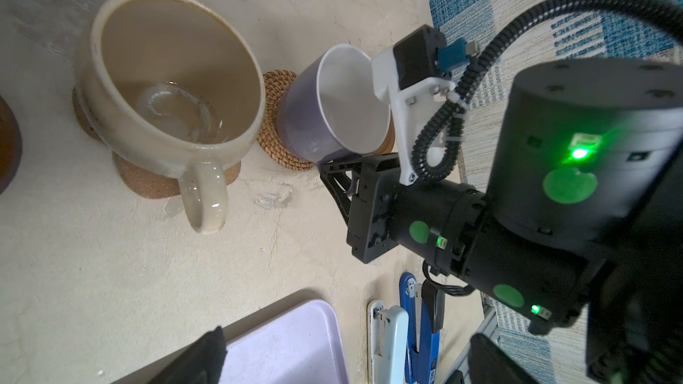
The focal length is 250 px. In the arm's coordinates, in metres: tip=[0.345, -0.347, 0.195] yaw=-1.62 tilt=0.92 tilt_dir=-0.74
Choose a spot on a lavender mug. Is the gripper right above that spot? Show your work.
Lavender mug: pixel (307, 115)
Spot straight below the gripper: (215, 295)
Gap right in the picture ≈ 0.042 m
Gap up in the picture ≈ 0.145 m
Picture right, in the arm's axes = (cos(yaw), sin(yaw)) = (cos(-1.62), sin(-1.62)) = (-0.049, -0.999)
Picture up, in the arm's axes = (-sin(yaw), cos(yaw)) = (0.999, -0.049)
Move = gap right × picture right + gap up × picture up = 0.042 × (-0.049, -0.999) + 0.145 × (0.999, -0.049) = (0.143, -0.049) m
New position = tip + move = (0.345, -0.347) + (0.143, -0.049) = (0.488, -0.396) m
Distance to move = √(0.143² + (-0.049)²) = 0.151 m
Lined up (within 0.02 m)? 0.151 ≥ 0.02, so no
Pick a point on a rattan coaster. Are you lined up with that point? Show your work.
Rattan coaster: pixel (272, 137)
Spot straight below the gripper: (215, 295)
Gap right in the picture ≈ 0.041 m
Gap up in the picture ≈ 0.150 m
Picture right, in the arm's axes = (cos(yaw), sin(yaw)) = (cos(-1.62), sin(-1.62)) = (-0.049, -0.999)
Picture up, in the arm's axes = (-sin(yaw), cos(yaw)) = (0.999, -0.049)
Move = gap right × picture right + gap up × picture up = 0.041 × (-0.049, -0.999) + 0.150 × (0.999, -0.049) = (0.148, -0.048) m
New position = tip + move = (0.345, -0.347) + (0.148, -0.048) = (0.493, -0.395) m
Distance to move = √(0.148² + (-0.048)²) = 0.156 m
Lined up (within 0.02 m)? 0.156 ≥ 0.02, so no
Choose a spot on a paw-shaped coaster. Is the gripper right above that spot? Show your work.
Paw-shaped coaster: pixel (143, 182)
Spot straight below the gripper: (215, 295)
Gap right in the picture ≈ -0.061 m
Gap up in the picture ≈ 0.085 m
Picture right, in the arm's axes = (cos(yaw), sin(yaw)) = (cos(-1.62), sin(-1.62)) = (-0.049, -0.999)
Picture up, in the arm's axes = (-sin(yaw), cos(yaw)) = (0.999, -0.049)
Move = gap right × picture right + gap up × picture up = -0.061 × (-0.049, -0.999) + 0.085 × (0.999, -0.049) = (0.088, 0.057) m
New position = tip + move = (0.345, -0.347) + (0.088, 0.057) = (0.433, -0.290) m
Distance to move = √(0.088² + 0.057²) = 0.105 m
Lined up (within 0.02 m)? 0.105 ≥ 0.02, so no
